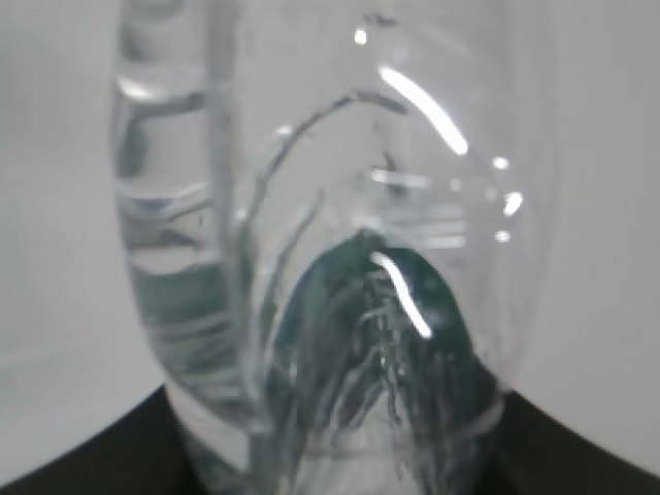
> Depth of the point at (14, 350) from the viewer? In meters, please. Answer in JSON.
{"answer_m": 0.250}
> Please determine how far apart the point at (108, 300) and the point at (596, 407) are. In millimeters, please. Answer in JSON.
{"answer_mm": 284}
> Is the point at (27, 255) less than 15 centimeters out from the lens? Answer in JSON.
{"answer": false}
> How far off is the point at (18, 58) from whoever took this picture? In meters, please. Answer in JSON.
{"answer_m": 0.233}
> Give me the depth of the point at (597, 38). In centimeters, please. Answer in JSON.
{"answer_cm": 27.6}
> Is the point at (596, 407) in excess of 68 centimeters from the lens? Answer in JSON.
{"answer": false}
